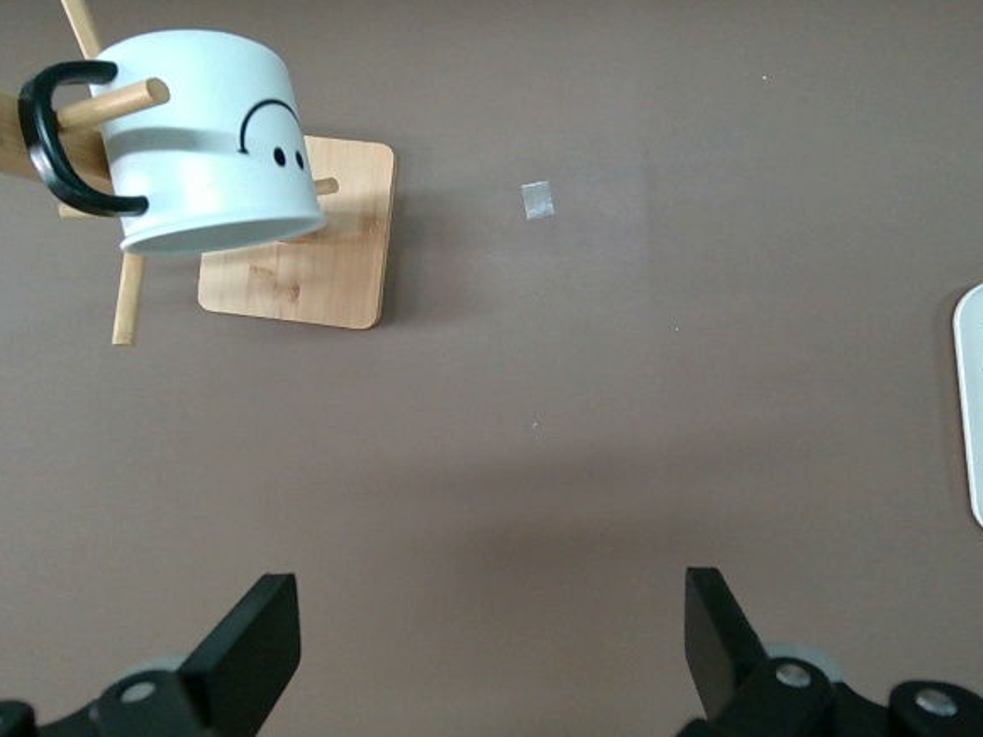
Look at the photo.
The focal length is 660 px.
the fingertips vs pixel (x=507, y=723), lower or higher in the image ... Higher.
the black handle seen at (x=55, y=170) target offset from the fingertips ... Left by 171 mm, then up by 118 mm, then forward by 91 mm.
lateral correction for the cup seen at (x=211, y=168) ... Left.
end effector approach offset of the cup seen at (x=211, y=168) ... 123 mm.
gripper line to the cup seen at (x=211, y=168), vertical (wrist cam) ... Up by 124 mm.
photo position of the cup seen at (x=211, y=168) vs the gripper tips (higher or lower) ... Higher.
